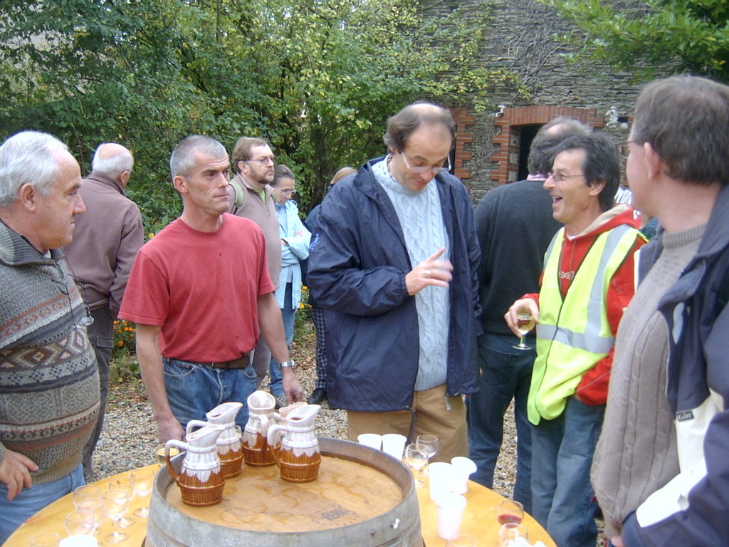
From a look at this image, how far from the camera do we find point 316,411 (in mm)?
1964

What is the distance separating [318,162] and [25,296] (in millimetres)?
8558

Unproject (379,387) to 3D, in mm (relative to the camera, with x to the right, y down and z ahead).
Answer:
(64, 504, 2941)

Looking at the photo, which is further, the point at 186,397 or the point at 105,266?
the point at 105,266

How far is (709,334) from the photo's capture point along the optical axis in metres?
1.48

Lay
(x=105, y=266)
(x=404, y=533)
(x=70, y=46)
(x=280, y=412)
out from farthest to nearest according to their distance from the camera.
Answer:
1. (x=70, y=46)
2. (x=105, y=266)
3. (x=280, y=412)
4. (x=404, y=533)

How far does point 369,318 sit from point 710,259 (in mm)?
1685

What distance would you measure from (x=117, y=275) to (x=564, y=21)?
779cm

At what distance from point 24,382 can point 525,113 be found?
8893mm

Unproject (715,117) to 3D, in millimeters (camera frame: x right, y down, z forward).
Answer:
(840, -372, 1595)

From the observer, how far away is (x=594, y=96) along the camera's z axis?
9.39 m

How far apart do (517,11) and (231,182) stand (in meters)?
6.55

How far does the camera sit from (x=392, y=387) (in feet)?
9.67

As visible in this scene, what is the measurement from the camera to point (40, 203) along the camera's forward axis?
7.72 feet

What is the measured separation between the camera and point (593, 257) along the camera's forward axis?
111 inches

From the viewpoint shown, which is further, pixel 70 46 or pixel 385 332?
pixel 70 46

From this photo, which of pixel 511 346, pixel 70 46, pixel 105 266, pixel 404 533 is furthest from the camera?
pixel 70 46

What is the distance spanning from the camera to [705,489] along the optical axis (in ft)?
4.61

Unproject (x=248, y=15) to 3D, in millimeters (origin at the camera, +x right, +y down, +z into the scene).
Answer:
(-1638, -3655, 9445)

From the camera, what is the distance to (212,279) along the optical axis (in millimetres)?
3105

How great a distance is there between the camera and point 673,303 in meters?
1.51

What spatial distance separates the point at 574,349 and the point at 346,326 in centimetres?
99
